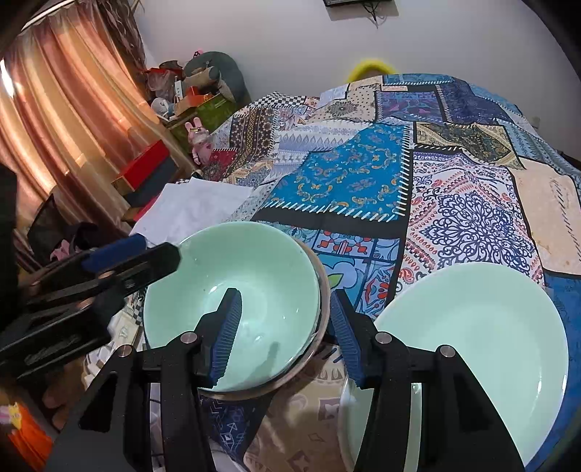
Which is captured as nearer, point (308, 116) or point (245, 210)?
point (245, 210)

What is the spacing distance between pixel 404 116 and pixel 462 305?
0.427 m

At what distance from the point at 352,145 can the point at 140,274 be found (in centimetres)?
36.3

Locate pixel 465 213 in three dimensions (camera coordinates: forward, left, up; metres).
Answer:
(0.187, -0.188, 0.026)

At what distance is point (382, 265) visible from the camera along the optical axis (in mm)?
201

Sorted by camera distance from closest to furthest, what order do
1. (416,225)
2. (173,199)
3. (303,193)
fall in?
(416,225), (303,193), (173,199)

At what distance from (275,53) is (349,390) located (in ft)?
5.500

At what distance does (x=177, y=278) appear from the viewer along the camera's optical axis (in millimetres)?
189

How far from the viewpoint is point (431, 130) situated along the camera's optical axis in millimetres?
329

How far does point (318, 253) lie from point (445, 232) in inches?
5.43

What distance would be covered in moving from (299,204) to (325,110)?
1.621ft

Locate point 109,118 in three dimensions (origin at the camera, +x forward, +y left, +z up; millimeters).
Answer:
(1017, 1252, 838)

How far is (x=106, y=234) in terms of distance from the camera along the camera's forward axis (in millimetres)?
979

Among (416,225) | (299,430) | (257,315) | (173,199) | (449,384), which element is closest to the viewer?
(449,384)

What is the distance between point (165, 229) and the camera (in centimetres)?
61.9

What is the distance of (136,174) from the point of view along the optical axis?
751mm

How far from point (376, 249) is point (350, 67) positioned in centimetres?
141.0

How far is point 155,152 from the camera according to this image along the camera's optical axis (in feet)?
2.709

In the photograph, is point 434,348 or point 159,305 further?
point 159,305

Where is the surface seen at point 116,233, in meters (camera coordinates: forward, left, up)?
(1.160, 1.149, 0.022)

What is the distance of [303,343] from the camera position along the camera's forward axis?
0.433 feet

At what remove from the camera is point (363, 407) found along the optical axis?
10.3cm

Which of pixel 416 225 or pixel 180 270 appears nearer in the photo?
pixel 180 270
